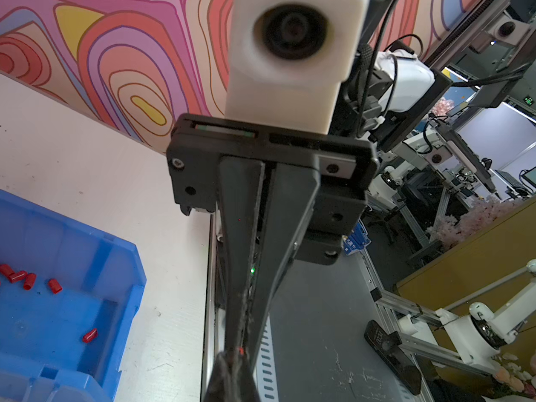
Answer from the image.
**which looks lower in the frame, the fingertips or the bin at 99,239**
the fingertips

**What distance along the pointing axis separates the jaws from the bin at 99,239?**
22.0 centimetres

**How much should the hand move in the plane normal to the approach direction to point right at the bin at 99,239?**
left by 14.9 centimetres, down by 9.4 centimetres

